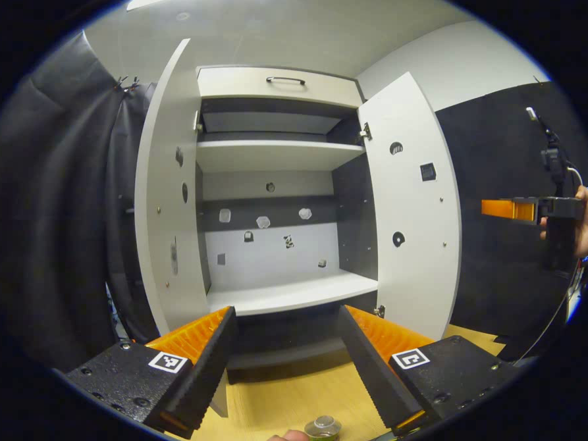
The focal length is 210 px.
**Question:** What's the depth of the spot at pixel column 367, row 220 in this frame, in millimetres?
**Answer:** 605

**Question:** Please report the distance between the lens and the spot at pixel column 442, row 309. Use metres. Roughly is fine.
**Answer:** 0.32

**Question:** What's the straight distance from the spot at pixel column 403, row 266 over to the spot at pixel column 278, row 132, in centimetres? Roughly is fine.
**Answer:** 68

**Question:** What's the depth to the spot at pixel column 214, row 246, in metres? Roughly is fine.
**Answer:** 0.67

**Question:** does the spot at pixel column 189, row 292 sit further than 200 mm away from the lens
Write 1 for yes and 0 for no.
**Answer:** 1

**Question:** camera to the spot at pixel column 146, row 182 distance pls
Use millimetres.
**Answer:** 168

